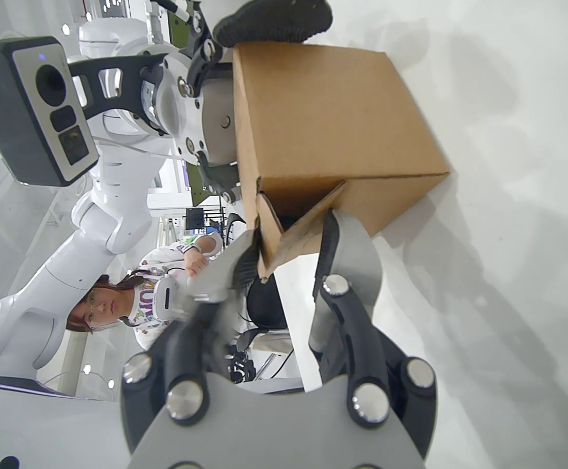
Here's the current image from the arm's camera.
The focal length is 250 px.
**What depth would a depth sensor at the camera report for the surface at (53, 14)?**
370.9 centimetres

**nearer the camera? the surface at (486, 10) or the surface at (142, 211)**
the surface at (486, 10)

**The surface at (486, 10) and the surface at (53, 14): distance?**
661.8 centimetres

**For the log: distance between the surface at (549, 374) and the surface at (510, 195)?**
6.0 centimetres

**Do you think the surface at (174, 187) or the surface at (510, 195) is closer to the camera?**
the surface at (510, 195)

**distance the surface at (516, 153) and the surface at (174, 187)**
607.7 centimetres

**i need the depth for the surface at (516, 153)**
7.2 centimetres

**How far is the surface at (549, 374) from me, looking through this camera?**
6.8 centimetres

